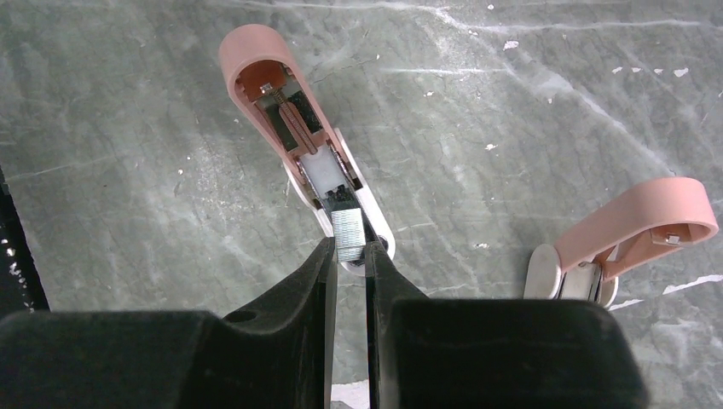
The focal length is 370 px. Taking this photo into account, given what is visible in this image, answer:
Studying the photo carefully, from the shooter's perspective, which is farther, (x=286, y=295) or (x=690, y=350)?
(x=690, y=350)

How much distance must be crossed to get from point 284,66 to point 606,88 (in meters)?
0.15

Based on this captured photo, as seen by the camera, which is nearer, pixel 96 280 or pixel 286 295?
pixel 286 295

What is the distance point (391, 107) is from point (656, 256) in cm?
12.0

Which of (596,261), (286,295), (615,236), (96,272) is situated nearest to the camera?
(286,295)

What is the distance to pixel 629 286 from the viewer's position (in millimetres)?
179

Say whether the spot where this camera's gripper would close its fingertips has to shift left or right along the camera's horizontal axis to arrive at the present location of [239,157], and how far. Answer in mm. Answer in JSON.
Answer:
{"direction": "left", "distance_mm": 55}

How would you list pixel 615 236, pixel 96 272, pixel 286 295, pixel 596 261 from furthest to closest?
pixel 96 272, pixel 596 261, pixel 615 236, pixel 286 295

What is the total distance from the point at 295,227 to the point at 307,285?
8.5 centimetres

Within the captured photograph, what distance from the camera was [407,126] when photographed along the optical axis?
0.17 m

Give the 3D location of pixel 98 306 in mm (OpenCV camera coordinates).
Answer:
(-130, 50, 177)

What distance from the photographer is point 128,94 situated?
0.567 ft

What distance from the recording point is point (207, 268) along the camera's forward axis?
0.579 feet

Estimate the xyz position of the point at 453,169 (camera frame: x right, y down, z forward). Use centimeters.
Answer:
(4.0, -1.6, 17.5)

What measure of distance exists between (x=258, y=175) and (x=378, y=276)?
0.10m

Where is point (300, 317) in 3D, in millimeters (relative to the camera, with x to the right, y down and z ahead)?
(-13, 22, 71)

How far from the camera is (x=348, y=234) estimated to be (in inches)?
5.97

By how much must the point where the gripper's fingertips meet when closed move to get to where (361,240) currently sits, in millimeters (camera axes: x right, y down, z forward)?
(3, -3, 2)

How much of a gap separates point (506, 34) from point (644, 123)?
79 millimetres

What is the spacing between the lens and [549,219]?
0.18 metres

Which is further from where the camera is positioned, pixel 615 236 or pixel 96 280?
pixel 96 280

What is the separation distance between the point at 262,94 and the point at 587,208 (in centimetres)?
15.6

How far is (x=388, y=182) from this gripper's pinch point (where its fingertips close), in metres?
0.04

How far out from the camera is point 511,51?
0.17 m

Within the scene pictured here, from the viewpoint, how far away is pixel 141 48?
17.2 centimetres

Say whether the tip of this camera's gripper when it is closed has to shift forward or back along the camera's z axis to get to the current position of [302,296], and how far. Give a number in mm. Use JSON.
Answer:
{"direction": "back", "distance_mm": 64}

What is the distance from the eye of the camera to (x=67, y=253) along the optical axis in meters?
0.18
